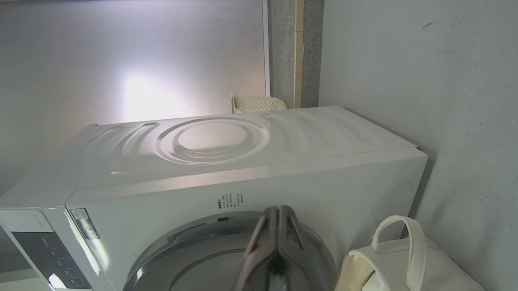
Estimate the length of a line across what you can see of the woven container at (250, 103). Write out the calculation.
Physical size ≈ 25.1 cm
Edge pixels: (231, 103), (285, 103)
Apparent size = 285 − 231 = 54 px
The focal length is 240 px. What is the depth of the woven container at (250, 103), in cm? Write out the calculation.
Depth = focal length × physical size ÷ apparent size = 240 × 25.1 ÷ 54 = 111.6 cm
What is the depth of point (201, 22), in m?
1.107
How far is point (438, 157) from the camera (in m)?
0.532
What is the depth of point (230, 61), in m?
1.213
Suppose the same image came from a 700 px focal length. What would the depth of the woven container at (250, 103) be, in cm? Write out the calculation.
Depth = focal length × physical size ÷ apparent size = 700 × 25.1 ÷ 54 = 325.4 cm
